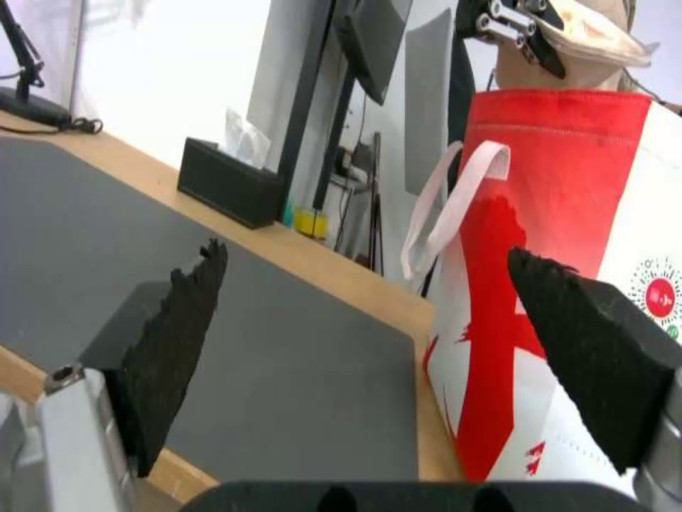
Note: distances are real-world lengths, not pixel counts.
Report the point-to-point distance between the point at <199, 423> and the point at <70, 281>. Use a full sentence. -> A straight line from the point at <199, 423> to the point at <70, 281> would be 22cm long.
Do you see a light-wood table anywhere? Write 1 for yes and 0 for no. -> 1
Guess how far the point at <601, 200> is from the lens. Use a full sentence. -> The z-distance from the camera to the point at <601, 200> is 26cm.
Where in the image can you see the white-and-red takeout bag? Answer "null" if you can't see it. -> <569, 212>
